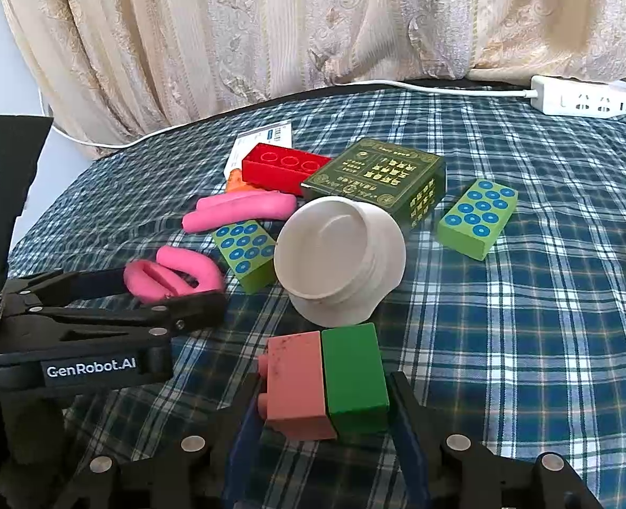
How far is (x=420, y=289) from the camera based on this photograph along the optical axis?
0.510 ft

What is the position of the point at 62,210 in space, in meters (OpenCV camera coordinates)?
(-0.473, -0.101, 0.483)

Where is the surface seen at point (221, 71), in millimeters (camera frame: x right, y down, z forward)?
(-161, -324, 494)

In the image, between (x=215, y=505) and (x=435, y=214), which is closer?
(x=215, y=505)

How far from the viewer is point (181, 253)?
0.653 ft

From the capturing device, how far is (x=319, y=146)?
0.315 metres

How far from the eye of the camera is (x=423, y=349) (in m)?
0.131

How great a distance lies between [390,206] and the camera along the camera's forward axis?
162 millimetres

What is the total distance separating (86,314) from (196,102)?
565 millimetres

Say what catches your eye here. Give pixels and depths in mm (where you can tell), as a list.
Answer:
- power strip (587, 103)
- pink studded brick (298, 389): 97 mm
- tube (205, 270): 185 mm
- green block (353, 379): 97 mm

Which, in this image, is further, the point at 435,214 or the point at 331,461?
the point at 435,214

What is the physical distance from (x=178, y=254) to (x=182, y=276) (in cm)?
1.5

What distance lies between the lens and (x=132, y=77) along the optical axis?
19.66 inches

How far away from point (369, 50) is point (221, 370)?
1.489 ft

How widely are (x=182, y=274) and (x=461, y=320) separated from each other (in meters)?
0.167

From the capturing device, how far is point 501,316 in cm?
13.1

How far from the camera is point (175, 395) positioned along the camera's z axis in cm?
14.4

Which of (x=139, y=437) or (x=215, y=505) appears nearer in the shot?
(x=215, y=505)
